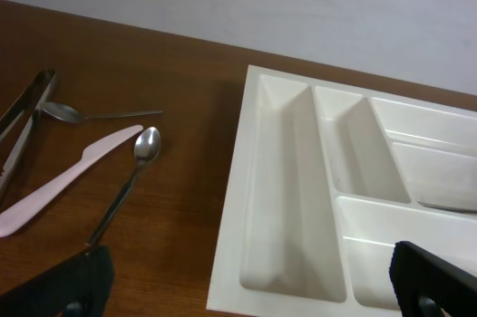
[request] To back off from the thin metal handle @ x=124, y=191, should the gripper head right or left in the camera's view?
[reply] Right
[request] If this photo were rotated 90 degrees clockwise, would the thin metal handle end up nearer the bottom or top?
[reply] Top
